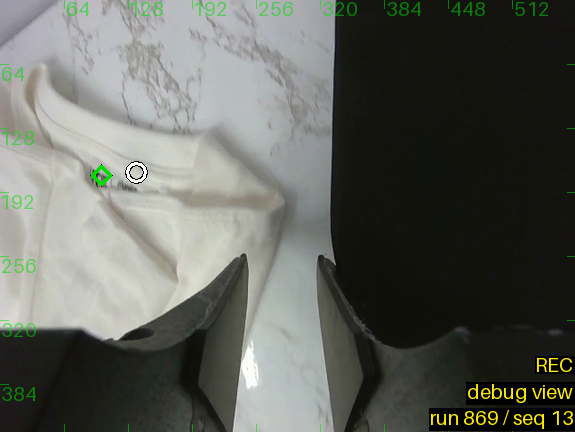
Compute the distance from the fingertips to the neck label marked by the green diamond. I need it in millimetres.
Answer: 151 millimetres
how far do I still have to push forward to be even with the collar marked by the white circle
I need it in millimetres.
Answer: 84 millimetres
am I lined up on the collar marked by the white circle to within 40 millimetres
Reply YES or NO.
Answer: NO
